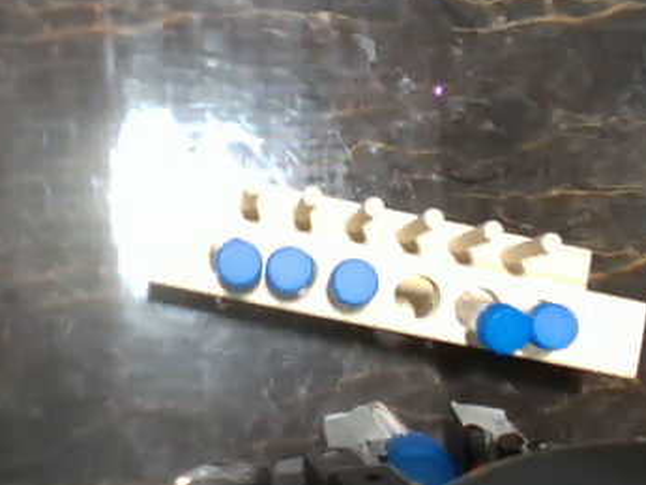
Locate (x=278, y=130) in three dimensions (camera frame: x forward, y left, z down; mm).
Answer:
(473, 25, -63)

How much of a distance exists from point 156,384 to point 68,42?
0.640ft

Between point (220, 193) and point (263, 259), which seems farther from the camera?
point (220, 193)

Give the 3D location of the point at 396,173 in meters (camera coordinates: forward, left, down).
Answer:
(0.479, -0.041, -0.039)

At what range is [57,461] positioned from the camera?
17.42 inches

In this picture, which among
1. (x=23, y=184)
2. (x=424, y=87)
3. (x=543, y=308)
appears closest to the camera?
(x=543, y=308)

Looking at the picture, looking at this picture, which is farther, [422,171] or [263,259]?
[422,171]

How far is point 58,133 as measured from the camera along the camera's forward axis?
0.46 meters

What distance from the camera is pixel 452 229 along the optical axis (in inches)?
18.34

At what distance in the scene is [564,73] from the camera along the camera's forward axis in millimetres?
496

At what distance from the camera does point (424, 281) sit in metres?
0.40

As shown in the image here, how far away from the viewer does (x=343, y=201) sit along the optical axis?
45.9 centimetres

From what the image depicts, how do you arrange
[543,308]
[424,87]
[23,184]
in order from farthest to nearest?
[424,87], [23,184], [543,308]

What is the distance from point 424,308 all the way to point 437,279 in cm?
1.5

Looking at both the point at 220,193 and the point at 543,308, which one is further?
the point at 220,193

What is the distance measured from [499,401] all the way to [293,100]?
20.2 cm

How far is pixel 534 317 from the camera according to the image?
1.204 ft

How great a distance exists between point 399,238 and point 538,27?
0.15 m

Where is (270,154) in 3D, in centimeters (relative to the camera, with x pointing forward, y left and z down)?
(47.1, 2.9, -4.9)

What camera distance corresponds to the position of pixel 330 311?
384 mm

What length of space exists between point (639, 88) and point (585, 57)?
3.6 centimetres

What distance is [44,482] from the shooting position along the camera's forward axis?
44.1 cm

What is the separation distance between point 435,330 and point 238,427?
132mm
